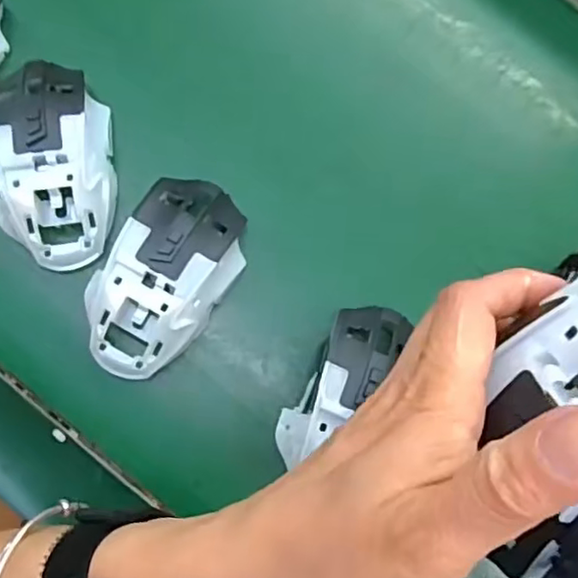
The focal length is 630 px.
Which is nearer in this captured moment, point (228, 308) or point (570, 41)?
point (228, 308)

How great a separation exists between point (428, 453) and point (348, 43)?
0.360 meters

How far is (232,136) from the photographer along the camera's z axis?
459mm

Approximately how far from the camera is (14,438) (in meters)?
0.327

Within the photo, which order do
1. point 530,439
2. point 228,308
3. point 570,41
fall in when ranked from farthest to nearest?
1. point 570,41
2. point 228,308
3. point 530,439

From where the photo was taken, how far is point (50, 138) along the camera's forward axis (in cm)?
33.1

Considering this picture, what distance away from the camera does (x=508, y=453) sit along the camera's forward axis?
14.9 cm

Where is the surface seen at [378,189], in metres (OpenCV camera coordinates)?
(0.063, -0.071, 0.485)

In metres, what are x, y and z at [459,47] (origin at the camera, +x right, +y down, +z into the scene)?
(0.111, -0.160, 0.455)

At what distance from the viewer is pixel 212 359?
358mm

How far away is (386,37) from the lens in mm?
459

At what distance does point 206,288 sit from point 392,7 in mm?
249

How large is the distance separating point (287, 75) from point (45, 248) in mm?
221

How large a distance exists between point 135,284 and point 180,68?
0.658 feet

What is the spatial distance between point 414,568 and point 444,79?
0.382 meters

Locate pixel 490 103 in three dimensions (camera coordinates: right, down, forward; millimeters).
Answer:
(135, -125, 462)

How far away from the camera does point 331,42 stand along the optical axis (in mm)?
461

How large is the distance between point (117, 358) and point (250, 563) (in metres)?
0.188

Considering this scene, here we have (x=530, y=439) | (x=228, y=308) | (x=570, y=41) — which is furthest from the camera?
(x=570, y=41)

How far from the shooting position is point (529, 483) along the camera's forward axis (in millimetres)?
144

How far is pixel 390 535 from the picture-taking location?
0.158 m
